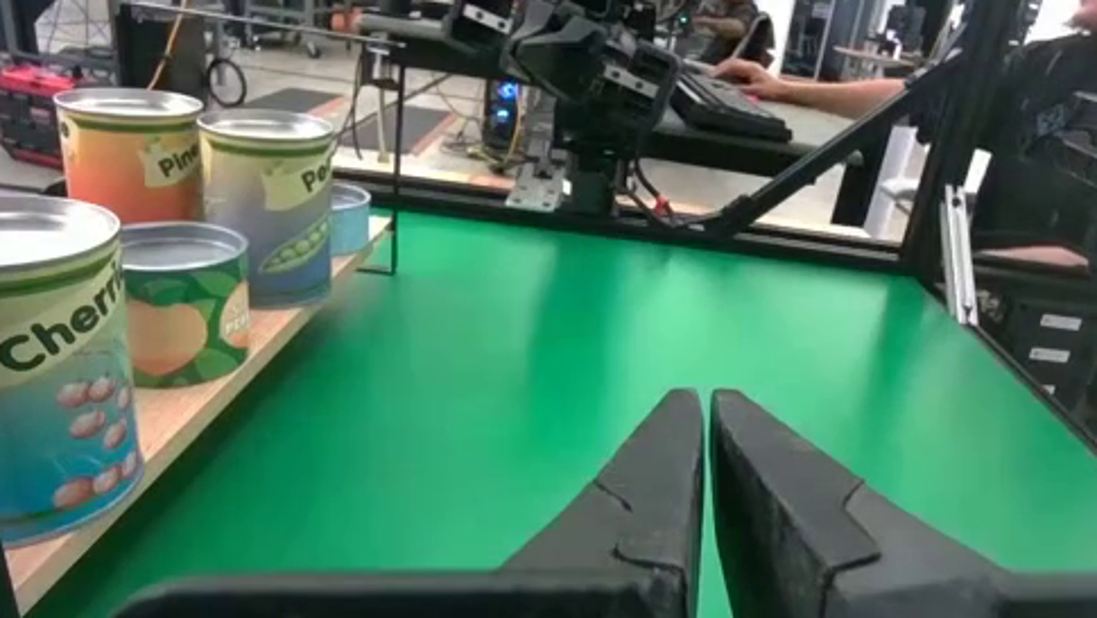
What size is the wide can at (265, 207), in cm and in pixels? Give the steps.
True size ~ 10.8 cm
Edges: (265, 112), (265, 306)
Size in pixels = 306 - 112 = 194 px
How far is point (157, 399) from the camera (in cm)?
31.3
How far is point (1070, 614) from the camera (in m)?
0.035
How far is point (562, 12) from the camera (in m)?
0.547
